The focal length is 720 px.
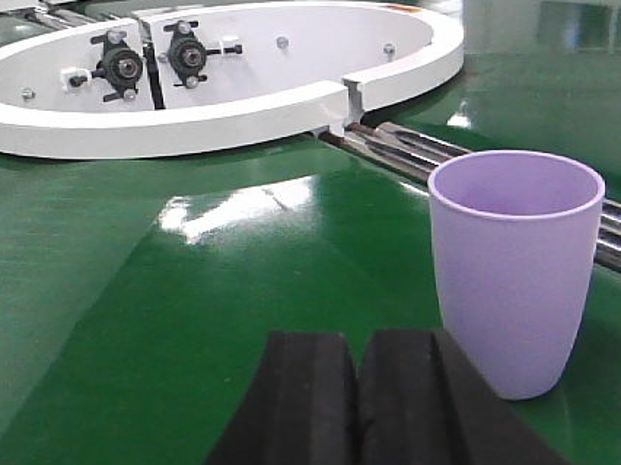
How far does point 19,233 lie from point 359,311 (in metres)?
0.282

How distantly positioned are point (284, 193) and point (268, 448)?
1.628 ft

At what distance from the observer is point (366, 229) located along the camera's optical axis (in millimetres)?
513

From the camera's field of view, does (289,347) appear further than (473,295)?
No

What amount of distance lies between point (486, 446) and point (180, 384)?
0.313m

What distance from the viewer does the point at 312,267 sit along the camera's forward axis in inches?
18.61

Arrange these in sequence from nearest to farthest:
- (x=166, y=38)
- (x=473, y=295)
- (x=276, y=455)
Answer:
(x=276, y=455) < (x=473, y=295) < (x=166, y=38)

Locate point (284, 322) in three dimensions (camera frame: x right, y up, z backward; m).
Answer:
(-0.014, -0.052, -0.420)

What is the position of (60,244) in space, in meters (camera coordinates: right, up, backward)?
(-0.179, -0.008, -0.533)

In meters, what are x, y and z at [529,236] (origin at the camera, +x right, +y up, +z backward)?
(0.089, -0.002, -0.290)

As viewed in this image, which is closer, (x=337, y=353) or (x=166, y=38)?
(x=337, y=353)

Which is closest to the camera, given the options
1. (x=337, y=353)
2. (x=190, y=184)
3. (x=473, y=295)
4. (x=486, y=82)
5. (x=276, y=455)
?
(x=276, y=455)

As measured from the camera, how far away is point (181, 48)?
3.670 ft

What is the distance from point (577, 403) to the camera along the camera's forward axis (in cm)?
34.1

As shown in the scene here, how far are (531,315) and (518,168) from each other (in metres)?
0.077

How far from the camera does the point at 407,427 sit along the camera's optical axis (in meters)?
0.089

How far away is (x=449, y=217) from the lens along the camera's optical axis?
30.5cm

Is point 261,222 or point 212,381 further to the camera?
point 261,222

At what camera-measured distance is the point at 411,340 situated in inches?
4.38

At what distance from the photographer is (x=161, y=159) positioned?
667 millimetres

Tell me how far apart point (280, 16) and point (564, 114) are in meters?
0.589

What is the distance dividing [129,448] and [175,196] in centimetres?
28.4

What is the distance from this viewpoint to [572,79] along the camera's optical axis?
79.5cm
